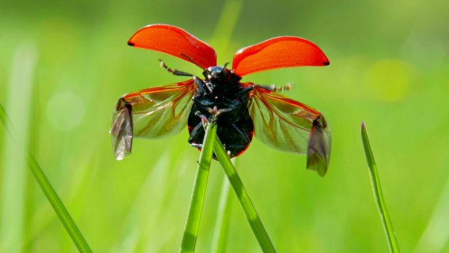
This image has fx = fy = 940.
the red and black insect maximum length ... 0.02 metres
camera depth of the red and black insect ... 0.09 metres
